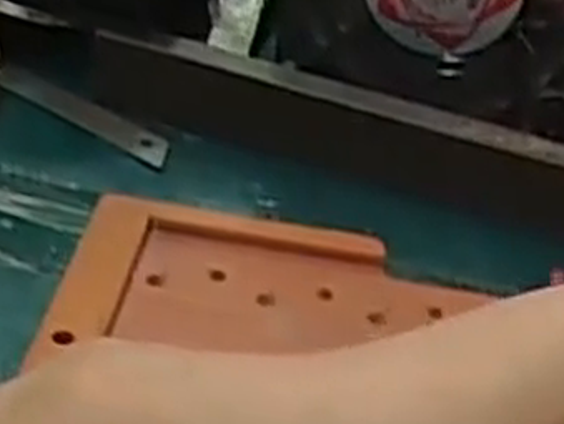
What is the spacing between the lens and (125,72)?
0.490 m

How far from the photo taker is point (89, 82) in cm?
50.0

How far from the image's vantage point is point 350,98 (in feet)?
1.546

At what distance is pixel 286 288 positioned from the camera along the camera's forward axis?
403mm

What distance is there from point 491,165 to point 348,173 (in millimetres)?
51

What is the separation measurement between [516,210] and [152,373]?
22.7 cm

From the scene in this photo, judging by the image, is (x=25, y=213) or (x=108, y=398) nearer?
(x=108, y=398)

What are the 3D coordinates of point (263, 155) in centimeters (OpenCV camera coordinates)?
(-0.7, -2.1, 48.1)

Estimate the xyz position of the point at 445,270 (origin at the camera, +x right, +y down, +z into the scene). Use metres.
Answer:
(0.055, 0.020, 0.447)

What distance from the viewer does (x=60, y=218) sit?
43.8 centimetres

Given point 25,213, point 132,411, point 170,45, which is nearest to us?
point 132,411

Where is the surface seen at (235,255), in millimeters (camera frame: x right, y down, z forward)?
(-15, 14, 411)

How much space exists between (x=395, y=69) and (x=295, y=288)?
5.56 inches

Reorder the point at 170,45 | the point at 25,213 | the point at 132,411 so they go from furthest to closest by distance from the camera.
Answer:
the point at 170,45, the point at 25,213, the point at 132,411

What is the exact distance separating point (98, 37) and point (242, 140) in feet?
0.220

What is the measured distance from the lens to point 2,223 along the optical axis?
16.89 inches

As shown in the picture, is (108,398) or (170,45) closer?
(108,398)

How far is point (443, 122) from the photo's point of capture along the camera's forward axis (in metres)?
0.463

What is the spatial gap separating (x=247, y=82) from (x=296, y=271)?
0.315 feet

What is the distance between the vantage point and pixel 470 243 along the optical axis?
46.0 centimetres

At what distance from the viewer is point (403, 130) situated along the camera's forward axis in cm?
46.2

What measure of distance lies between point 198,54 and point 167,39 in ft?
0.048
